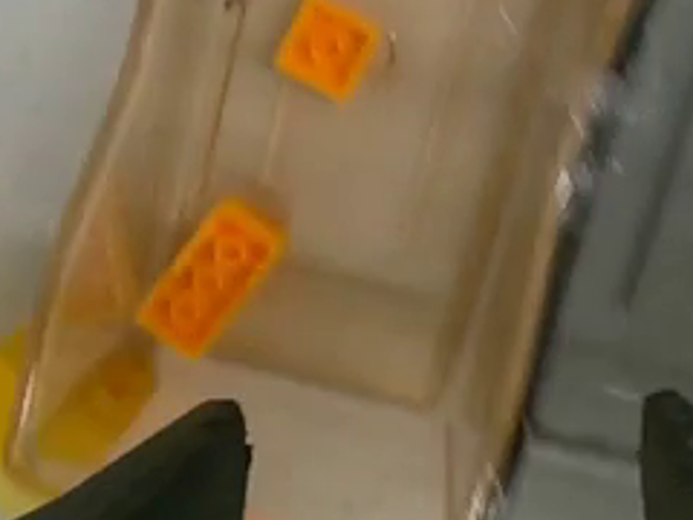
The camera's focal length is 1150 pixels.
> Looking at this photo, what's the depth of the tiny orange fragment at <235, 244> (cm)? Digits only.
23.6
> how long is the tiny orange fragment at <235, 244>
(in cm) Digits only.
3.5
> Estimate the tiny orange fragment at <235, 244>'s real width, not how big it looks in the image. (in cm) Digits only.
1.7
